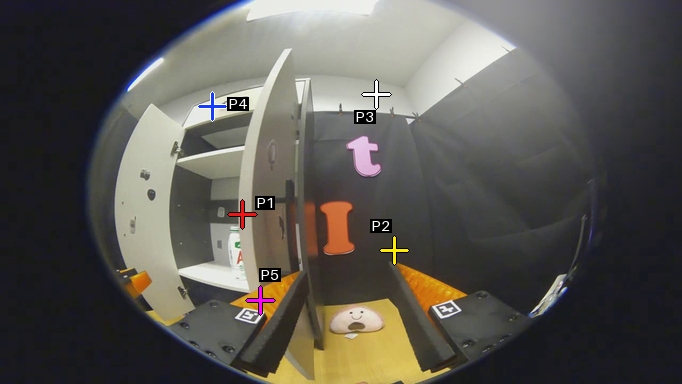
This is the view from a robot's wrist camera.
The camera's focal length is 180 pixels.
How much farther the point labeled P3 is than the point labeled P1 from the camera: 138.5 cm.
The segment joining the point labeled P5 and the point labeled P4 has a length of 72.1 cm.
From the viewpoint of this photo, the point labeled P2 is 81.7 cm away.
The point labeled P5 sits 8.4 cm from the camera.
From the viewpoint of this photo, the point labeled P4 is 42.1 cm away.
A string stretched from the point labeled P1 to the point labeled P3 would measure 194.4 cm.
